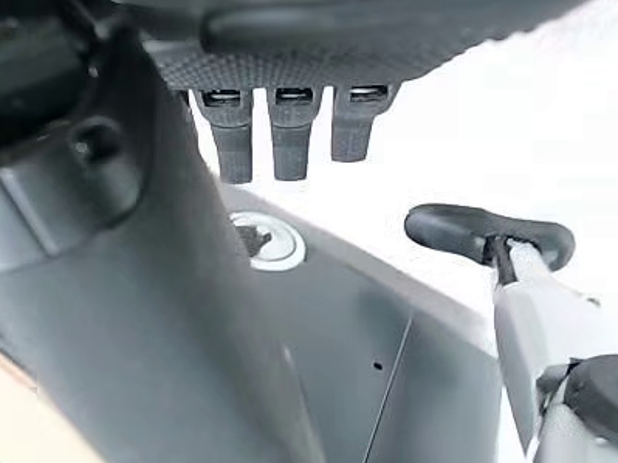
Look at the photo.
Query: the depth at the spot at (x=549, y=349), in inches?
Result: About 15.5 in.
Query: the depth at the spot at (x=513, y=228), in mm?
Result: About 619 mm.
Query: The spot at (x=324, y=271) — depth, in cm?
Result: About 67.8 cm.
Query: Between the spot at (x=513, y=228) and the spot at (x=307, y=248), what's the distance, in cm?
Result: About 26.2 cm.
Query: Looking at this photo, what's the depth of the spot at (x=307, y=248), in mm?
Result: About 702 mm.
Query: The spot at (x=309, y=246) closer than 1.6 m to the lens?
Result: Yes.
